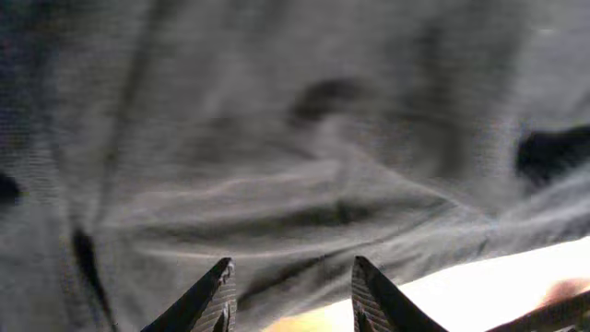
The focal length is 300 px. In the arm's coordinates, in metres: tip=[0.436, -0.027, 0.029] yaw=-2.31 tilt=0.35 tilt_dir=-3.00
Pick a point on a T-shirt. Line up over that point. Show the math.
T-shirt: pixel (288, 135)
Spot straight below the gripper: (266, 182)
Offset right in the picture ≈ 0.010 m
Offset up in the picture ≈ 0.023 m
Picture right, in the arm's axes = (cos(yaw), sin(yaw)) = (cos(-2.31), sin(-2.31)) = (-0.674, -0.739)
Picture up, in the arm's axes = (-sin(yaw), cos(yaw)) = (0.739, -0.674)
Move = offset right * picture right + offset up * picture up = 0.010 * (-0.674, -0.739) + 0.023 * (0.739, -0.674) = (0.010, -0.023) m
Target = tip + move = (0.436, -0.027) + (0.010, -0.023) = (0.446, -0.050) m
Length of the move = sqrt(0.010^2 + (-0.023)^2) = 0.025 m
Lined up already (within 0.02 m)? 0.025 >= 0.02, so no
